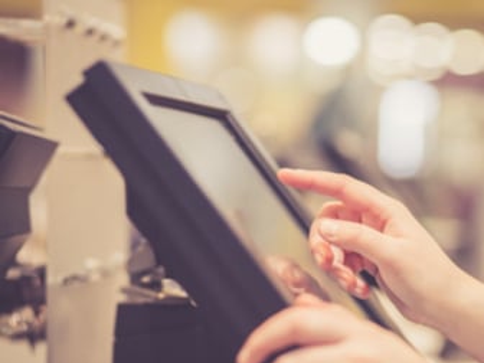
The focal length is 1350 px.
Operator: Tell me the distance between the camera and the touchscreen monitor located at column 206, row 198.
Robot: 1017 mm
